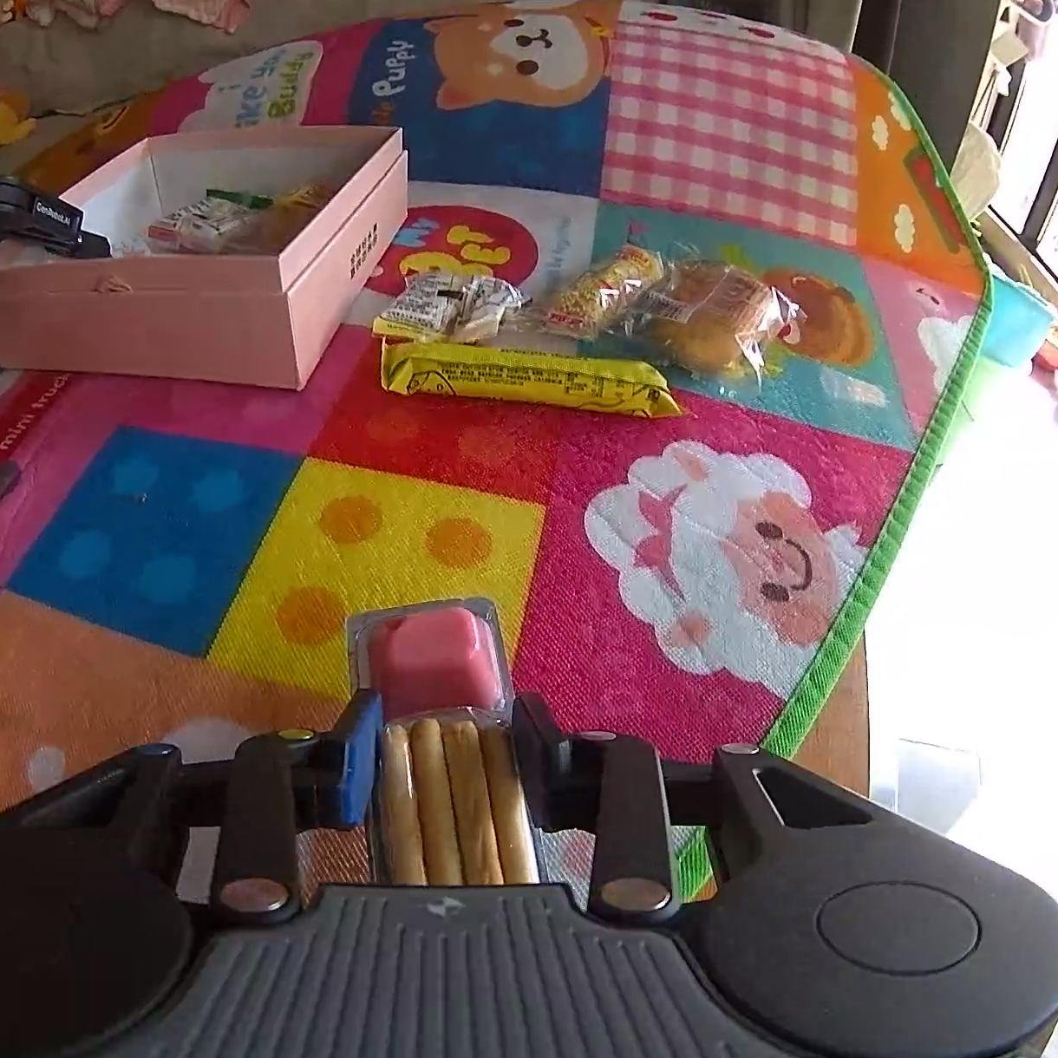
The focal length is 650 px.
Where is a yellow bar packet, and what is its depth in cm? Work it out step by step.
Position in the image: (621, 387)
Edges: (380, 364), (669, 391)
Size in the image = sqrt((669 - 380)^2 + (391 - 364)^2) = 290 px
Real size ≈ 12.9 cm
Distance from the camera = focal length * real size / size in the image = 650 * 12.9 / 290 = 28.9 cm
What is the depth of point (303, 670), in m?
0.208
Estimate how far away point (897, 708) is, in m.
0.204
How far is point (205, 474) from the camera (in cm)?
25.9
